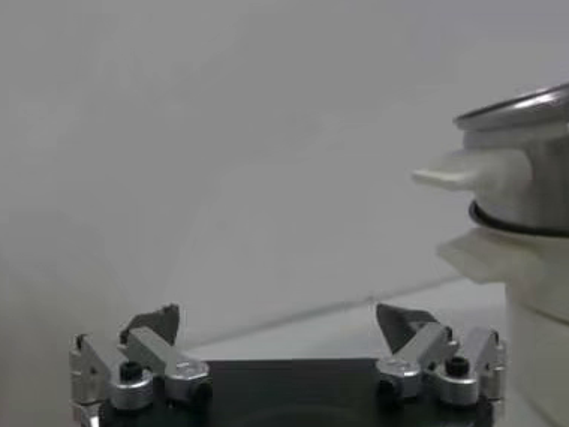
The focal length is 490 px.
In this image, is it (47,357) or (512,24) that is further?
(47,357)

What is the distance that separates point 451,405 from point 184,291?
0.56m

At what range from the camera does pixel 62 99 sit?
0.63 m

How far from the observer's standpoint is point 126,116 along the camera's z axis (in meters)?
0.64

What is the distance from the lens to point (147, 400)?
0.15 metres

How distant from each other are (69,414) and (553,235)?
0.68 m

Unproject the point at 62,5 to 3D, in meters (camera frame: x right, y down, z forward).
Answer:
(-0.290, -0.271, 0.613)

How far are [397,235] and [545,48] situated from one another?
0.30 m

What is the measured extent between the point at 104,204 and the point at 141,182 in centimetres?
6.1

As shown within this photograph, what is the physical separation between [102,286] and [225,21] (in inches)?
15.46

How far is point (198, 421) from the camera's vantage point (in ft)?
0.46

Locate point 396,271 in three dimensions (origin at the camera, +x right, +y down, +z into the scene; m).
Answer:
(0.149, 0.078, 0.674)

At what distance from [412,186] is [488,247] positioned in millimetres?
333

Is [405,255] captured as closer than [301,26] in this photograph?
No

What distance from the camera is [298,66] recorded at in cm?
63.0

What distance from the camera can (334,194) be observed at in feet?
2.15

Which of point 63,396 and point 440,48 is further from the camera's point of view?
point 63,396

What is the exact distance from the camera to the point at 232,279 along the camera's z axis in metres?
0.67

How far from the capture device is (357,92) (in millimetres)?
637

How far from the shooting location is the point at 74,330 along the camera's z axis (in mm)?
678

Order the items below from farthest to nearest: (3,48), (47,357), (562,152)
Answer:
(47,357) → (3,48) → (562,152)

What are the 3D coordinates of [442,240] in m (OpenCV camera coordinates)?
(0.209, 0.035, 0.669)

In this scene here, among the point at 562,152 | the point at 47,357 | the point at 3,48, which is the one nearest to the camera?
the point at 562,152
